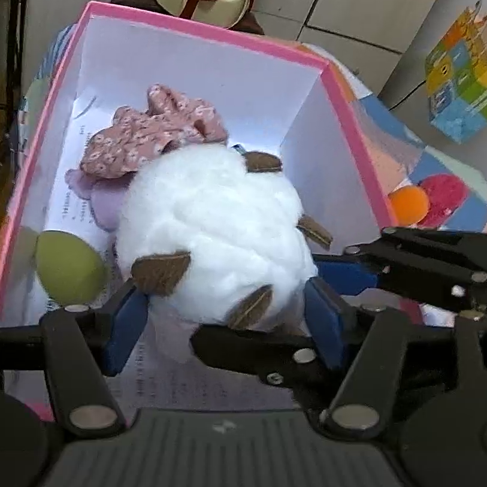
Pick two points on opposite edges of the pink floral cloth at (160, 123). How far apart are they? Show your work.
Physical size: about 9.5 cm
Opposite edges: (83, 153), (212, 104)
Size in the image = sqrt((212 - 83)^2 + (153 - 104)^2) = 138 px
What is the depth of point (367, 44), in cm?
117.7
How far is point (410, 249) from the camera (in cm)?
20.1
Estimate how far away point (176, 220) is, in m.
0.15
